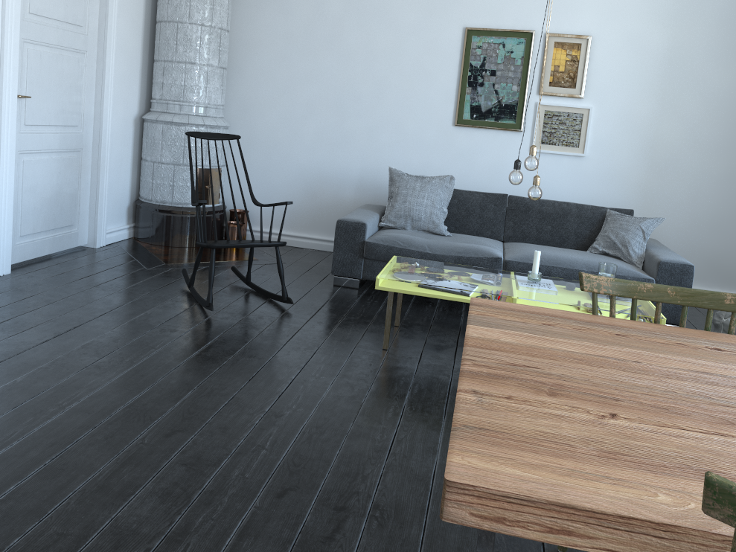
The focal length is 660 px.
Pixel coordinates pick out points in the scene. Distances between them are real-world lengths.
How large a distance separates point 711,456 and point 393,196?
4.03m

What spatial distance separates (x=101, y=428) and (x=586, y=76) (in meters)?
4.39

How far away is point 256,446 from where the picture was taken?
2.43 metres

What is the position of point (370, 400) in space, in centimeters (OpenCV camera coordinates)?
(1, 53, 290)

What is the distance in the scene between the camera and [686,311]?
1864 mm

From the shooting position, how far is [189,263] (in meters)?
4.91

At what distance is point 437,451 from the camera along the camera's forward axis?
2.53 m

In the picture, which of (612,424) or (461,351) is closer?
(612,424)

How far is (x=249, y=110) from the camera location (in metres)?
5.72

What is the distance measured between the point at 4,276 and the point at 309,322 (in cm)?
197

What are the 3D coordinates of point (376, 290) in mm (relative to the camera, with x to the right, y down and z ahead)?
(58, 99, 4702)

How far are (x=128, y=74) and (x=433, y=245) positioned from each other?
2825mm

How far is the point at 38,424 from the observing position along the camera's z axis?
242 centimetres

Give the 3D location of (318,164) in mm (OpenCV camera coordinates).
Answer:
(-440, -986, 5708)

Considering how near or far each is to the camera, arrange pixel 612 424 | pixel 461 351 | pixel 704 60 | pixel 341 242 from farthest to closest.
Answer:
pixel 704 60
pixel 341 242
pixel 461 351
pixel 612 424

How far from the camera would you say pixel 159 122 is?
17.1 feet

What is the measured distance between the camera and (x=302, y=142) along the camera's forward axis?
18.7 feet

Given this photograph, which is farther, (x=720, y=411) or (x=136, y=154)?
(x=136, y=154)

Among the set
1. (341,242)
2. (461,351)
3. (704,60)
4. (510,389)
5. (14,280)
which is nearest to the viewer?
(510,389)

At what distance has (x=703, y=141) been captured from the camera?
16.7 ft

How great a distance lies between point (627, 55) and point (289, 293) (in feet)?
10.7

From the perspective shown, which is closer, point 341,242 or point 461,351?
point 461,351

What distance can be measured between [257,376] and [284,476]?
2.69 feet
